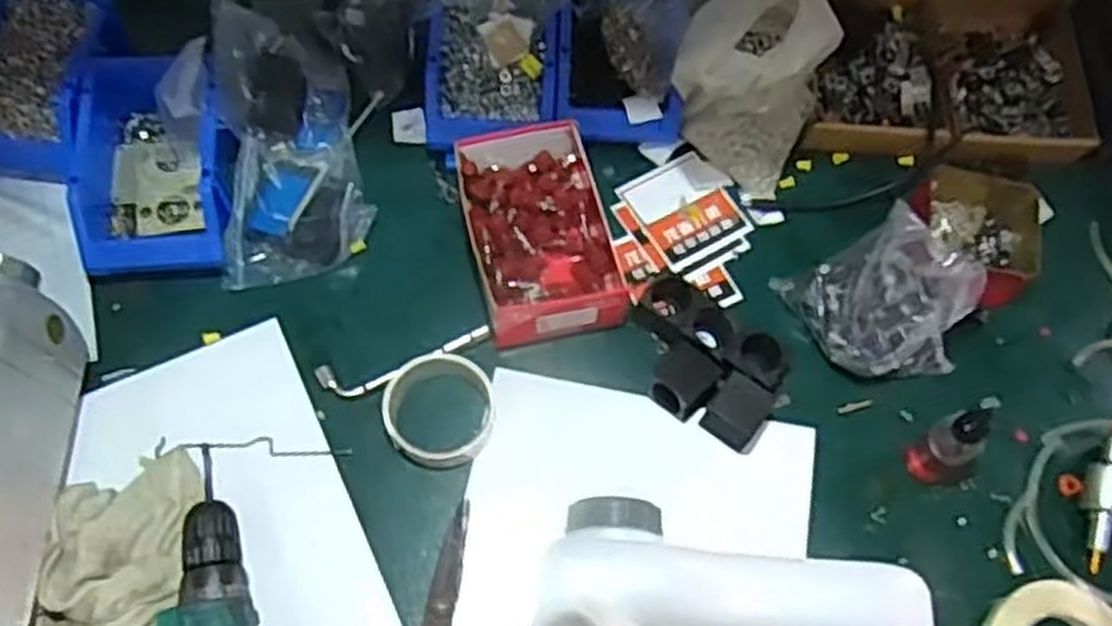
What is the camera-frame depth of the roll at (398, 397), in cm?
73.4
